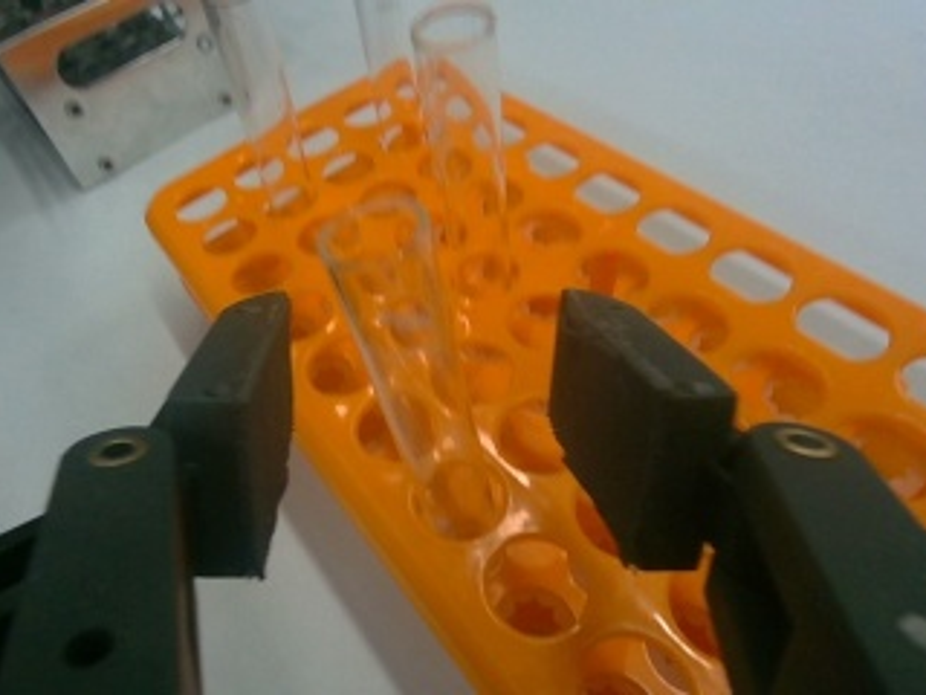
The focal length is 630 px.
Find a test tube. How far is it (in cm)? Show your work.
Location: (261, 102)
Endpoints: (236, 110), (287, 97)
Size in pixels = √((287 − 236)² + (110 − 97)²) = 53 px
Actual size ≈ 1.4 cm
Depth = focal length × actual size ÷ size in pixels = 630 × 1.4 ÷ 53 = 16.6 cm
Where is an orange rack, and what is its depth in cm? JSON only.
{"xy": [840, 360], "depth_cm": 13.2}
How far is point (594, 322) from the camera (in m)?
0.091
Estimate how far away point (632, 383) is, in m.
0.080
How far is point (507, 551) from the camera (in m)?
0.121
